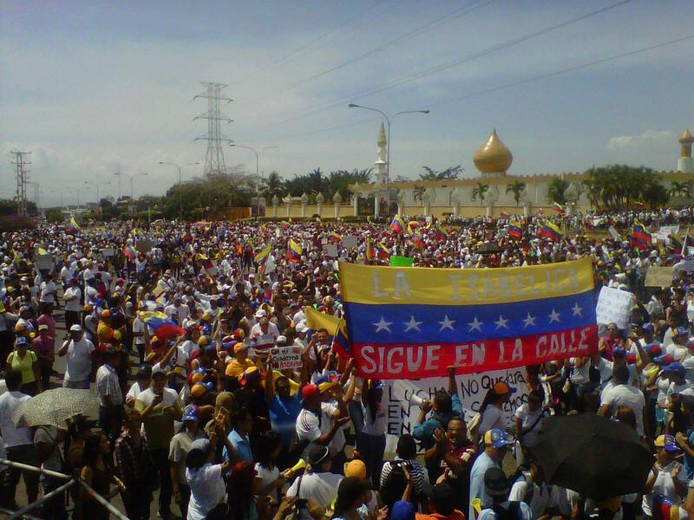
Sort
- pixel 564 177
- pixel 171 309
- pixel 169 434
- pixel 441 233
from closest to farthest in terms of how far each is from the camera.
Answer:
pixel 169 434 → pixel 171 309 → pixel 441 233 → pixel 564 177

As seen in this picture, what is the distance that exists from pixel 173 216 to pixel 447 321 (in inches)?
2974

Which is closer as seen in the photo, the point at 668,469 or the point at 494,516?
the point at 494,516

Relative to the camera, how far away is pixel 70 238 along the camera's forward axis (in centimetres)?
2995

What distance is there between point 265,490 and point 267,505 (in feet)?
0.54

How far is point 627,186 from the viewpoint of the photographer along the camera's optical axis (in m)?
45.1

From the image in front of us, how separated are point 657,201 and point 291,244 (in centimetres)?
3717

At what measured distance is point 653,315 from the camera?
10672mm

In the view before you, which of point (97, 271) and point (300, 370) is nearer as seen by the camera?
point (300, 370)

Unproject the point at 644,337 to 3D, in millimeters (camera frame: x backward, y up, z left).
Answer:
(-8477, -1071, -4111)

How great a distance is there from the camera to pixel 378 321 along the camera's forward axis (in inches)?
215

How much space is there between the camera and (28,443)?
553 centimetres

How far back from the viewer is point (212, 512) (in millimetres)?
3779

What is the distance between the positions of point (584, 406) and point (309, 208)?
63.3 meters

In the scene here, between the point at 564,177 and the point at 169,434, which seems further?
the point at 564,177

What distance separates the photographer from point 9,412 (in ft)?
17.9

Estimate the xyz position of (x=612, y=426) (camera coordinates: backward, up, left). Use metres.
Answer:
(-3.98, -1.08, -1.72)

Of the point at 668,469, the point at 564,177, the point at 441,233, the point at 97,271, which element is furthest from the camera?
the point at 564,177

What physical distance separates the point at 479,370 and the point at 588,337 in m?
1.25

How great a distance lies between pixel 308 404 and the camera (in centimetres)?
528

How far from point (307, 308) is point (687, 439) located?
4756mm

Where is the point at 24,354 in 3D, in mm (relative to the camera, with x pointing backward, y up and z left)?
(-7086, -1085, 3716)

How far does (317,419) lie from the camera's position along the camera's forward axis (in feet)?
17.3
